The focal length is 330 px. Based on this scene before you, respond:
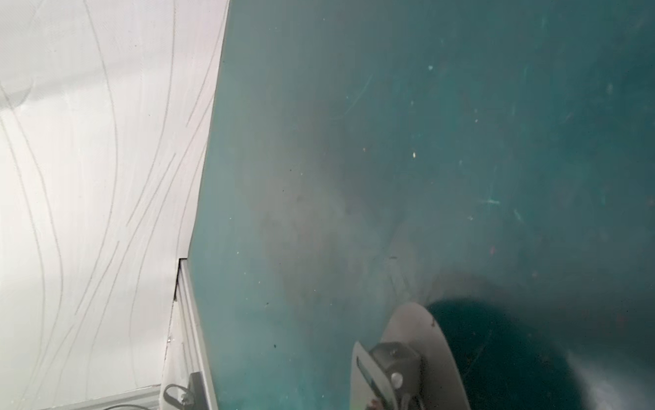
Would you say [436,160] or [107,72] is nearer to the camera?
[436,160]

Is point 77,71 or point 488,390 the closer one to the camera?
point 488,390

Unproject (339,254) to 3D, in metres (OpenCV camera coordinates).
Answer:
(0.008, 0.026, 0.181)

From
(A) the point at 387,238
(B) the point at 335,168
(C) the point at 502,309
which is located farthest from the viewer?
(B) the point at 335,168

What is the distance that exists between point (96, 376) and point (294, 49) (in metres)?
0.664

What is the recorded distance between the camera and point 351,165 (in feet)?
0.584

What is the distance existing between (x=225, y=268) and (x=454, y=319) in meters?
0.297

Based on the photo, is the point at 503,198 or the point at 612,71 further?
the point at 503,198

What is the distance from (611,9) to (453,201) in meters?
0.066

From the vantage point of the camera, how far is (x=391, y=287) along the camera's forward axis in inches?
5.58

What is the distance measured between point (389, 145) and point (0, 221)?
53.9 cm

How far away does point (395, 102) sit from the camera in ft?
0.495

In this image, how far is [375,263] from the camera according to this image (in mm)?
153

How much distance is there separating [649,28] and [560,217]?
0.047 m

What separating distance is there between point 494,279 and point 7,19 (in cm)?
51.6

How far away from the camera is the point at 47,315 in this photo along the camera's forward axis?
0.562 meters

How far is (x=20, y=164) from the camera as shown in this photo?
1.530ft

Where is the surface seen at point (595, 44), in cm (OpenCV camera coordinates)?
(7.2, -4.1, 8.1)

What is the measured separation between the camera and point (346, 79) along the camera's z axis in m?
0.190

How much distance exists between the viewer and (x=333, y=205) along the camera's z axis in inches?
7.47

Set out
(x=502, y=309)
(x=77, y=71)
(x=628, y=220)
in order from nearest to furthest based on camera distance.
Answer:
1. (x=628, y=220)
2. (x=502, y=309)
3. (x=77, y=71)

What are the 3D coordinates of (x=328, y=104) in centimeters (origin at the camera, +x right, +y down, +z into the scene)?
(0.3, -5.5, 20.4)

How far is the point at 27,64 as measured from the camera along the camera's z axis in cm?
42.9
